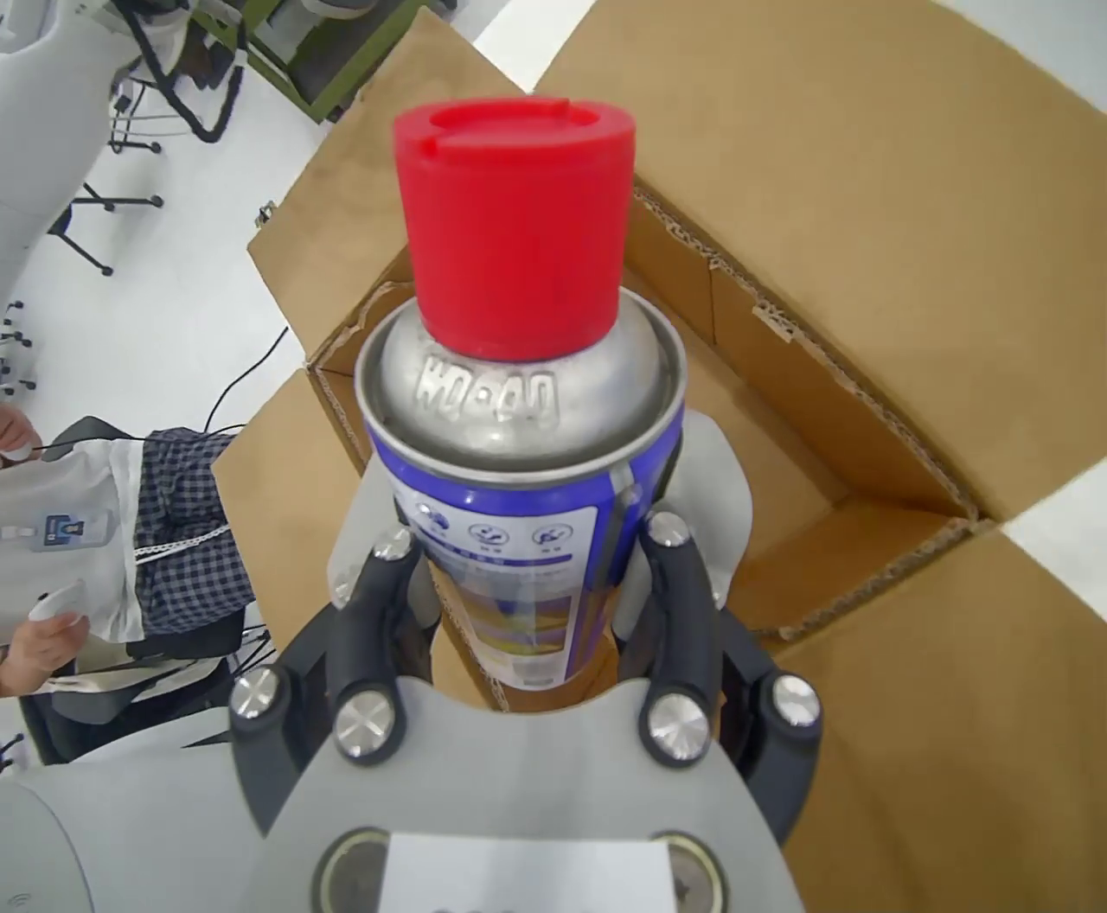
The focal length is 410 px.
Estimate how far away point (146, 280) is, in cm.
183.2
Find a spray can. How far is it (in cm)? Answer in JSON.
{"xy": [521, 398], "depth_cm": 6.2}
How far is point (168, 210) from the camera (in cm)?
180.8
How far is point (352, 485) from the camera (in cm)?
26.6
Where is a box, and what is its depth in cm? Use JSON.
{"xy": [870, 213], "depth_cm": 14.6}
